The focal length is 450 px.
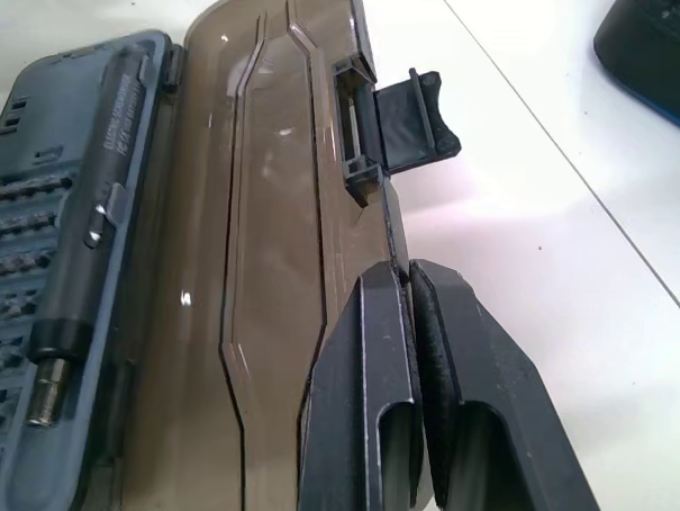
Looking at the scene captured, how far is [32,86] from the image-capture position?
21.4 centimetres

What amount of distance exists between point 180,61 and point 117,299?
0.124 m

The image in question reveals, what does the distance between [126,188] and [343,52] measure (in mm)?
93

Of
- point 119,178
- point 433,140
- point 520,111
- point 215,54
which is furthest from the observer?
point 520,111

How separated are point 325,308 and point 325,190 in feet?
0.117

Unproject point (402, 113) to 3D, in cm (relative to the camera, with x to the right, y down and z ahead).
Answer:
(1.8, -4.0, 12.4)

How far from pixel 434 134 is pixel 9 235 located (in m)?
0.169

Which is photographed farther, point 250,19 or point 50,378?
point 250,19

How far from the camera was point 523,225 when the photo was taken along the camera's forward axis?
0.230m

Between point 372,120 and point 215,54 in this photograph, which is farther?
point 215,54

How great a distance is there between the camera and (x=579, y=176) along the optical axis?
255mm

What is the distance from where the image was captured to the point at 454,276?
83mm

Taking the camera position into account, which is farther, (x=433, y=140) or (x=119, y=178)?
(x=119, y=178)

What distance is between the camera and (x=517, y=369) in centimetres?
6.4

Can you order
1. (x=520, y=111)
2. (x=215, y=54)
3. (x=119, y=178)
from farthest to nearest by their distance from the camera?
(x=520, y=111) → (x=215, y=54) → (x=119, y=178)

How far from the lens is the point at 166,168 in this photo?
0.603 feet

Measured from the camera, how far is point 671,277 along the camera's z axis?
22.3cm

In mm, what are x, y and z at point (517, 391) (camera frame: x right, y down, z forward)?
(25, 19, 61)

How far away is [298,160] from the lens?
0.146 m

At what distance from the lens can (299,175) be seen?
0.144 m

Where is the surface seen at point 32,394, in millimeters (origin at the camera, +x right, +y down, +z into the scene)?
(-87, 39, 124)

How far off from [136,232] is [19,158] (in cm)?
7.9

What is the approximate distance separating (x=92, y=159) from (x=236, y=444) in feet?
0.384
